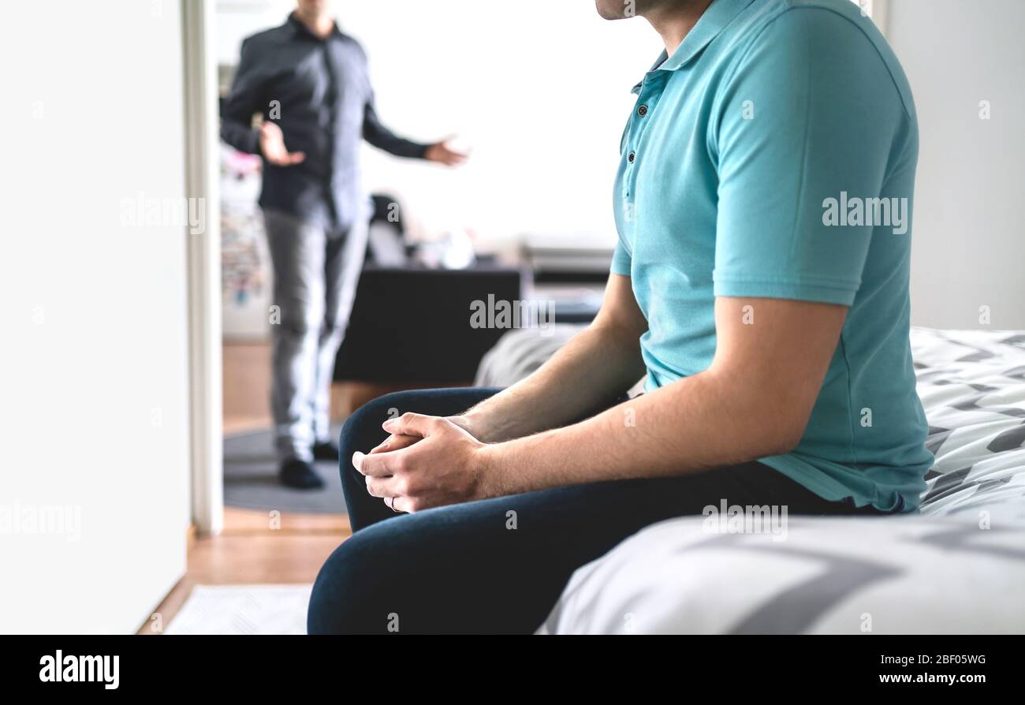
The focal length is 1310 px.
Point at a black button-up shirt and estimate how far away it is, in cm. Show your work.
Location: (308, 118)
Opposite edges: (277, 27), (345, 226)
Span in the image = √((345 - 277)² + (226 - 27)²) = 210 px
Actual span ≈ 59.6 cm
Distance = focal length · actual span / span in the image = 1310 · 59.6 / 210 = 371.8 cm
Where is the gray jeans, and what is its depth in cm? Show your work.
Location: (308, 322)
Opposite edges: (296, 456), (317, 225)
Span in the image = √((317 - 296)² + (456 - 225)²) = 232 px
Actual span ≈ 66.6 cm
Distance = focal length · actual span / span in the image = 1310 · 66.6 / 232 = 376.1 cm
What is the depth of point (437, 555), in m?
1.443
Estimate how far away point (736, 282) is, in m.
1.427
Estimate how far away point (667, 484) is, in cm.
148.8
